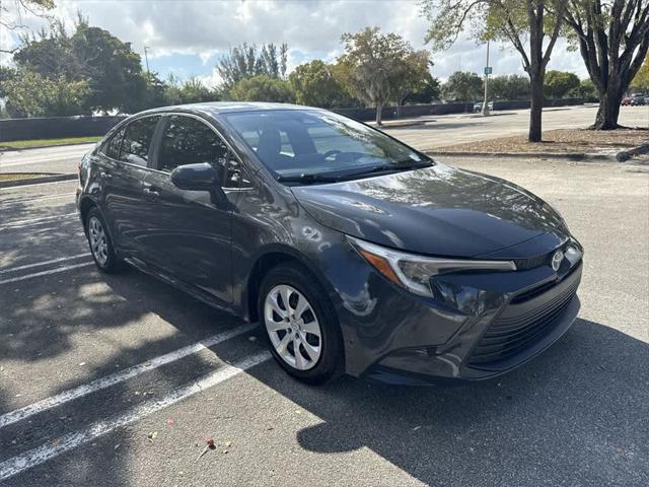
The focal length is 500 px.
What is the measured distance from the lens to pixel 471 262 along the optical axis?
2.56 m

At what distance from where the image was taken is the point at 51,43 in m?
52.3

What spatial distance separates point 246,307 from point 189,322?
3.16ft

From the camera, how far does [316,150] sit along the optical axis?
3.76 metres

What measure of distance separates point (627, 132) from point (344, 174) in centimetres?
1897

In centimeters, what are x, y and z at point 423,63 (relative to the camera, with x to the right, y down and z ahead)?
(669, -1218, 3412)

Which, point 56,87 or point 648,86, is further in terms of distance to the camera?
point 648,86

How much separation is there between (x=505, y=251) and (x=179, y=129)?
2.70m

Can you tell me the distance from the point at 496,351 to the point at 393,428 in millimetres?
686

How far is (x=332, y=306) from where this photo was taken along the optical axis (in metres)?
2.76

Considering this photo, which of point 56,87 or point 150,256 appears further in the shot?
point 56,87

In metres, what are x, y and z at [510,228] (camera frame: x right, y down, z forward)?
(1.06, -0.08, 2.86)

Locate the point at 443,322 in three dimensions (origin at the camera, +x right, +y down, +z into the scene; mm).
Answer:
(583, 385, 2469)

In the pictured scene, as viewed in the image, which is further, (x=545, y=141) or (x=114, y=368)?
(x=545, y=141)

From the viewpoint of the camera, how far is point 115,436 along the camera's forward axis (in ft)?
8.97

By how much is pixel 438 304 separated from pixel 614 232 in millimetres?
4716

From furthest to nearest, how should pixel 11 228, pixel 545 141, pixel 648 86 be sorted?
pixel 648 86
pixel 545 141
pixel 11 228

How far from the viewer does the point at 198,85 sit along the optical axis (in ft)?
234

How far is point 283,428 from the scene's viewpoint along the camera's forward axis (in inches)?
108

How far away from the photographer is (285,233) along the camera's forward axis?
2.96 m

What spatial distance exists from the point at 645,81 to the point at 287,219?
77938mm

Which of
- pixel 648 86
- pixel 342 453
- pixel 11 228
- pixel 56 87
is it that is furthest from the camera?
pixel 648 86

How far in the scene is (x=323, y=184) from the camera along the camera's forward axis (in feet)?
10.6
